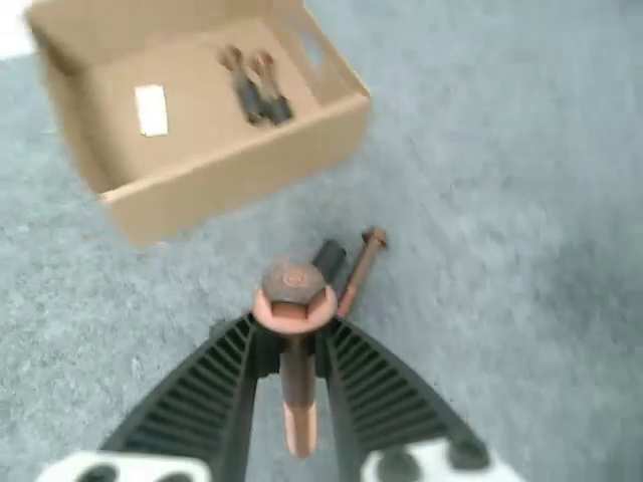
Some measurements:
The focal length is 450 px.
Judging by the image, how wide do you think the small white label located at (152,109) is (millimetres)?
24 millimetres
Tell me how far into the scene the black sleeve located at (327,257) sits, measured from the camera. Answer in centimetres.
31.4 centimetres
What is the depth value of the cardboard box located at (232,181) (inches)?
12.1 inches
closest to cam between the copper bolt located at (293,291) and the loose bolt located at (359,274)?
the copper bolt
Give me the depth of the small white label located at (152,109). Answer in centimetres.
37.2 centimetres
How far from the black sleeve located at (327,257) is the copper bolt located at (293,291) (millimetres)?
212 millimetres
